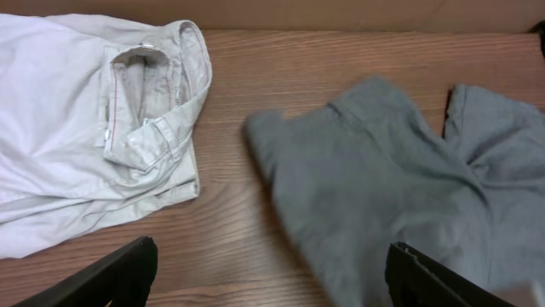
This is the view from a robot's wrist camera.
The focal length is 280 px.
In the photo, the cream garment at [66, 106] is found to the left of the gripper.
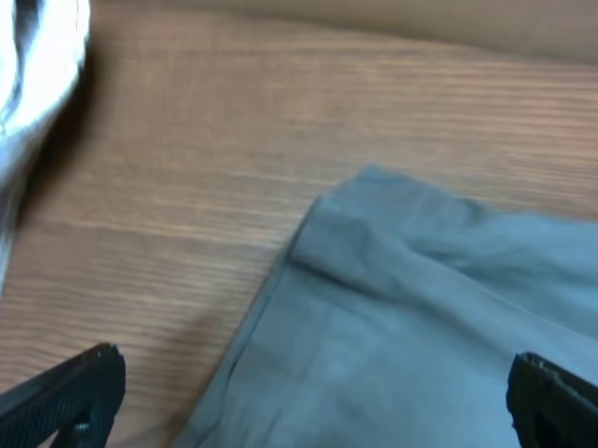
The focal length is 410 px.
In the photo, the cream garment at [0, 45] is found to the left of the gripper.
